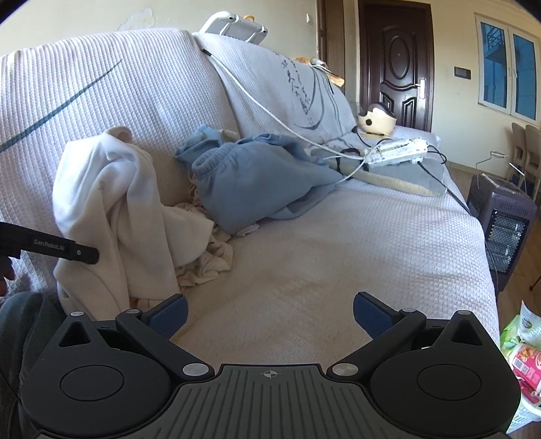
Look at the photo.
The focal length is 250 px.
### What's the camera depth reading for the surface at <322, 153> in mm? Format: JSON
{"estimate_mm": 674}

### am i right that the surface at <236, 304> is further from camera than the surface at <338, 205>
Format: JSON
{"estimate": false}

### what depth is the surface at <183, 135> at
I need it in mm. Format: JSON
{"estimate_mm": 492}

### Give me the range from the camera to the surface at <336, 60>. I need it in mm. Format: JSON
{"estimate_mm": 2278}

